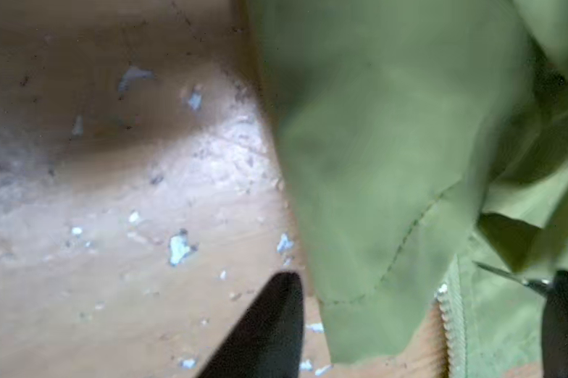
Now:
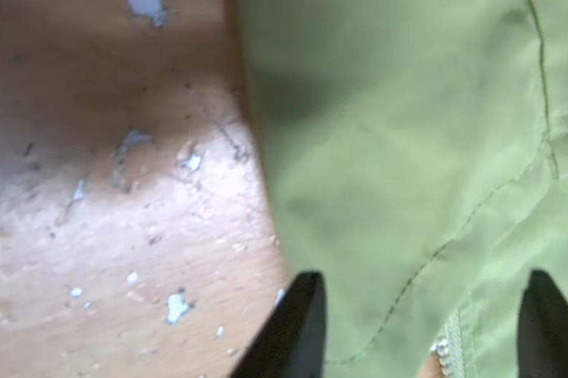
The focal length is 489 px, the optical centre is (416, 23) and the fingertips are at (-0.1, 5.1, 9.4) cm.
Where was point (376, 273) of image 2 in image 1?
[383, 213]
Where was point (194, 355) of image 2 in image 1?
[197, 298]
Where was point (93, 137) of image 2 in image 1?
[92, 72]
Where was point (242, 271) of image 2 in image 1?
[244, 214]
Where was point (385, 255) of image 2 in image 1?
[391, 195]
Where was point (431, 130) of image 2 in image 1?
[430, 69]
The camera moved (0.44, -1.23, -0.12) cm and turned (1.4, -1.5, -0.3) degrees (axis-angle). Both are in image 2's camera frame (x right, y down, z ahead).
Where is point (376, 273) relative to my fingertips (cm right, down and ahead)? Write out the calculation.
Same point in image 1: (383, 213)
Lens distortion: small, but non-square pixels can throw off triangulation
Estimated depth ~ 14.8 cm
Right of the camera ~ -1.2 cm
Down from the camera ~ 7.1 cm
Offset = (right, down, depth) - fingertips = (-1.2, 7.1, 14.8) - (-0.1, 5.1, 9.4) = (-1.1, 2.0, 5.4) cm
Is that point where the fingertips would close? no
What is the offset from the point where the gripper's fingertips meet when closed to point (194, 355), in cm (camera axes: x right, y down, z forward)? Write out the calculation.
Same point in image 1: (197, 298)
Lens distortion: small
Corrected for the turn = (197, 298) rotated by (-1.4, 1.5, 0.3) degrees = (208, 310)
Shift in y = 310 - 355 = -45 px
Pixels from centre = 310 - 23 = 287 px
Depth = (focal length * move down - pixels from centre * move ahead) / shift = (489 * (-1.23) - 287 * (-0.12)) / (-45) = (-601.47 - (-34.44)) / (-45) = -567.03 / (-45) = 12.6 cm
Right of the camera ~ -5.8 cm
Down from the camera ~ 8.0 cm
Offset = (right, down, depth) - fingertips = (-5.8, 8.0, 12.6) - (-0.1, 5.1, 9.4) = (-5.7, 2.9, 3.2) cm
Is that point where the fingertips would close? no
